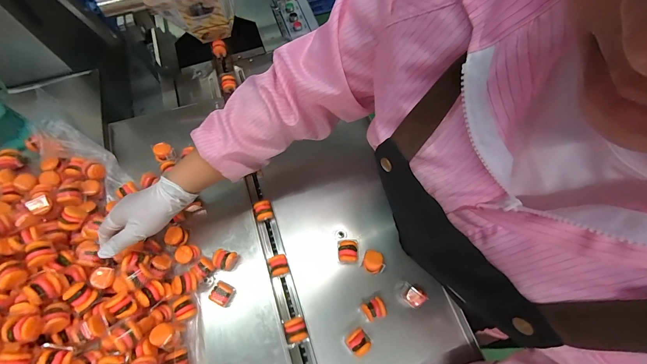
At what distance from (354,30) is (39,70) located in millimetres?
681

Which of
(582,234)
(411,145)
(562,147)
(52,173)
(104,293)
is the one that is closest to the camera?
(582,234)

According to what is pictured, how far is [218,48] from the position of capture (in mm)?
672

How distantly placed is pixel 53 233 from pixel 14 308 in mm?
114

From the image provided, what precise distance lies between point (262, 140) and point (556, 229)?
320mm

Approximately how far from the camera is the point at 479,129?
0.198 metres

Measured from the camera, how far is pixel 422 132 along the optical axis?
0.851ft

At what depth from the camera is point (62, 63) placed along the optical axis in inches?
24.19

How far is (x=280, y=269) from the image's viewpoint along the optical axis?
48.8 cm

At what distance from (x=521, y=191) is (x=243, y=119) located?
1.033ft

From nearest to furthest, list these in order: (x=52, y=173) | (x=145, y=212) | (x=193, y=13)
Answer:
(x=145, y=212) → (x=52, y=173) → (x=193, y=13)

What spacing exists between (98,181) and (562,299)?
640mm

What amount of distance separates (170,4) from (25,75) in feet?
1.149

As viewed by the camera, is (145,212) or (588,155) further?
(145,212)

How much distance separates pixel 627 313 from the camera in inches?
7.32

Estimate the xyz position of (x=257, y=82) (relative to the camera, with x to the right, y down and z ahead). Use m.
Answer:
(-0.080, -0.122, 0.365)

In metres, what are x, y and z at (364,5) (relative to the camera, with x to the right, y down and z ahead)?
(0.038, -0.164, 0.277)

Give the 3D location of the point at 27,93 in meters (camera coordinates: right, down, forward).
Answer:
(-0.594, -0.178, 0.599)

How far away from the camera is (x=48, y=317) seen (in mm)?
378

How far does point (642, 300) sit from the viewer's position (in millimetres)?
182

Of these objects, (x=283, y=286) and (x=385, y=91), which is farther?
(x=283, y=286)

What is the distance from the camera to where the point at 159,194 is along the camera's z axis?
0.390 meters

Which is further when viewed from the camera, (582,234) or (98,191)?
(98,191)
